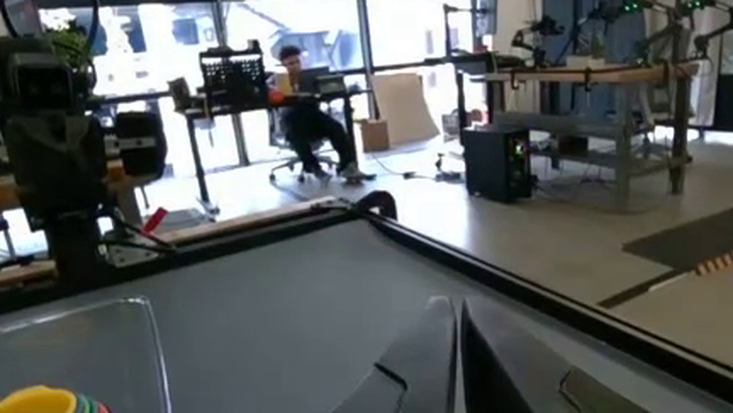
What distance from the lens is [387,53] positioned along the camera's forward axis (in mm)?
5142

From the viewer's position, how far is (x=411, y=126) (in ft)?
16.08

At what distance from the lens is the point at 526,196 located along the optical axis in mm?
3940

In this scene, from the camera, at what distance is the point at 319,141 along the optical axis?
4.54 metres

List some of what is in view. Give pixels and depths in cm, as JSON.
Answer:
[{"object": "desk", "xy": [345, 94], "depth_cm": 453.4}]

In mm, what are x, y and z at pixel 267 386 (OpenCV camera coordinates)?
(-75, 138, 426)

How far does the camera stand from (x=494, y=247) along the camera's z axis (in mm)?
2983

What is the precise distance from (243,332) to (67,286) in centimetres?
29.6

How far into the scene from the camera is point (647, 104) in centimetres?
376.9

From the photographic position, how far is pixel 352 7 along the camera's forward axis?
16.289 ft

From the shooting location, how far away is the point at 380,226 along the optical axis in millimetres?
768

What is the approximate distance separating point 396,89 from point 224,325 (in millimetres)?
4416

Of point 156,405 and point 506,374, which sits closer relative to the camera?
point 506,374

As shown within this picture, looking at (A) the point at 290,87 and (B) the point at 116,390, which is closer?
(B) the point at 116,390

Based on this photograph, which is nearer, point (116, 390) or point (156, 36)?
point (116, 390)

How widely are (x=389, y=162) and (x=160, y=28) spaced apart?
2.05 m

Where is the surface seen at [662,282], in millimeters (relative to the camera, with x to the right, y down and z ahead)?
(1338, 343, 2385)

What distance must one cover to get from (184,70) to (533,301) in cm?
440.9
